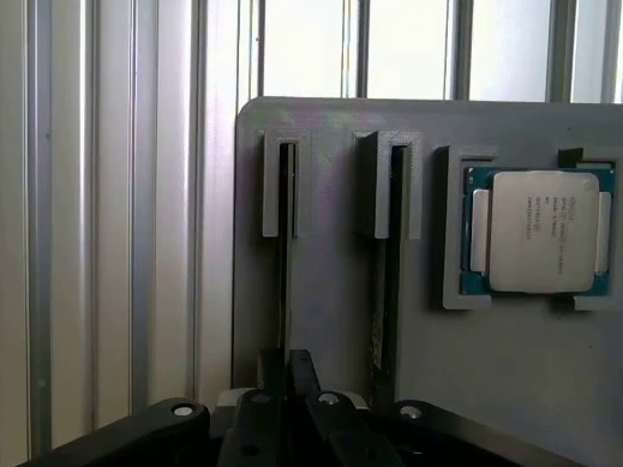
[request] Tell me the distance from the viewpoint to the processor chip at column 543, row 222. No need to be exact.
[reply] around 0.16 metres
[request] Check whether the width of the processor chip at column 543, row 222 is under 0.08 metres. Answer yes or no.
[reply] yes
